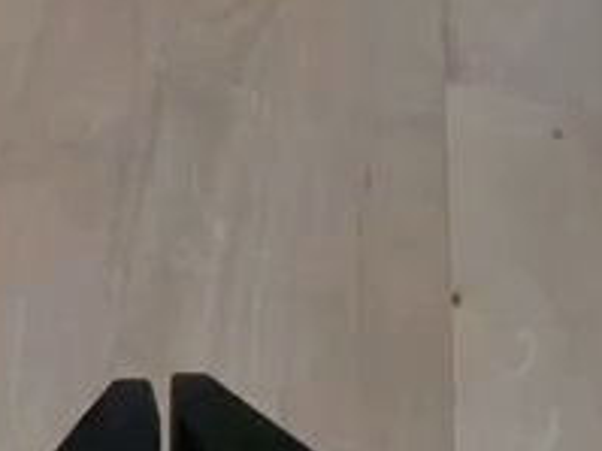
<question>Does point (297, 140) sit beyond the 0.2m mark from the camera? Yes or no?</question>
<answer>Yes</answer>
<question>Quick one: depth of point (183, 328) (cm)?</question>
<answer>27.1cm</answer>
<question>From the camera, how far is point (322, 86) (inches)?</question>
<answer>13.6in</answer>
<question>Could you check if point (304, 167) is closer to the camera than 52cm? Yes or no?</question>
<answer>Yes</answer>
